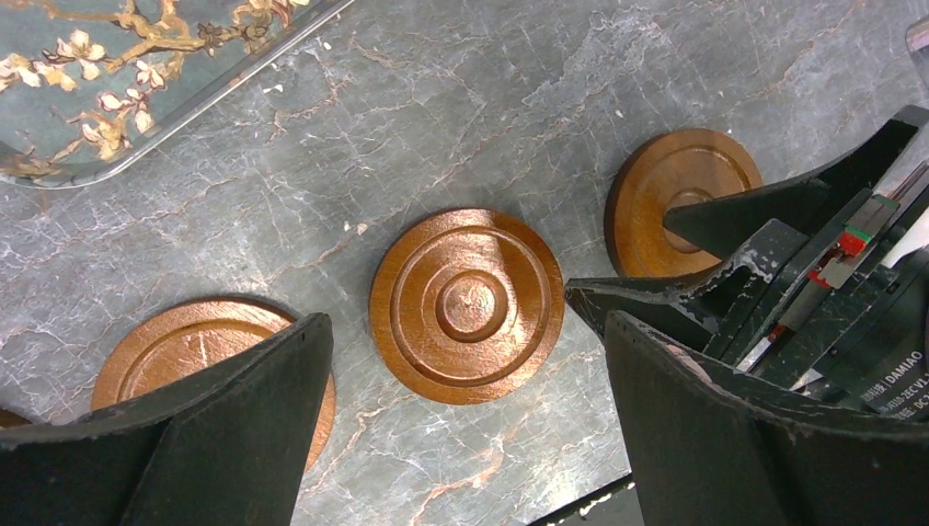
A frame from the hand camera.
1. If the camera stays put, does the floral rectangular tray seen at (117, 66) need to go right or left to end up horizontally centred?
right
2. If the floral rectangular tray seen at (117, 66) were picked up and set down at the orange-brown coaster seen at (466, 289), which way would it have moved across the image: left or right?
right
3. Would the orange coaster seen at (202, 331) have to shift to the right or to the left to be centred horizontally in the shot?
right
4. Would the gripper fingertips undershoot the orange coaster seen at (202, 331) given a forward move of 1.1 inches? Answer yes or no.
yes
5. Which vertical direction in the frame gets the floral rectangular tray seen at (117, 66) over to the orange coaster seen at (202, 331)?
down
